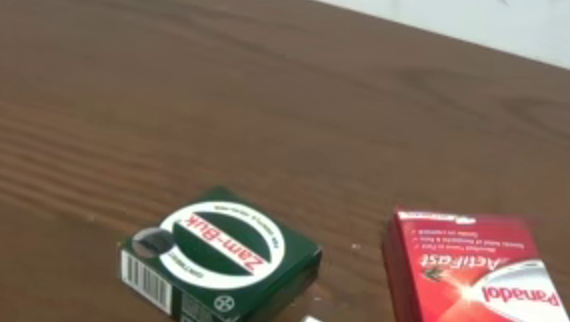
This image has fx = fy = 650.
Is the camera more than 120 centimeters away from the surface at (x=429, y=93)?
nope
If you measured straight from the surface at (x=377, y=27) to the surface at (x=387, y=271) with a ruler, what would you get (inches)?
12.1 inches
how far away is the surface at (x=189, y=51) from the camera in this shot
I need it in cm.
49.3 centimeters
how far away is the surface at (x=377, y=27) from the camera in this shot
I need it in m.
0.576 meters
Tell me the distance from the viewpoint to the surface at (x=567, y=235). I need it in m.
0.371 meters
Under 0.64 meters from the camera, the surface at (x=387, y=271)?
yep
